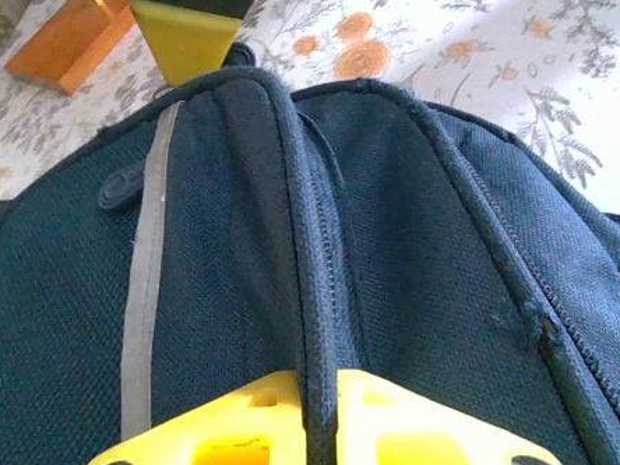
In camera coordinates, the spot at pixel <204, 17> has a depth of 16 cm.
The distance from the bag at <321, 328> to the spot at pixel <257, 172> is 6 cm.
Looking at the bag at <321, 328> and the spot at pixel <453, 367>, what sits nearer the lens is the bag at <321, 328>.
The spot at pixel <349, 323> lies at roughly 12 cm from the camera.
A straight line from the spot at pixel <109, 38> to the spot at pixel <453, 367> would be 51 cm long.
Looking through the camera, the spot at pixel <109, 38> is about 52 cm away.
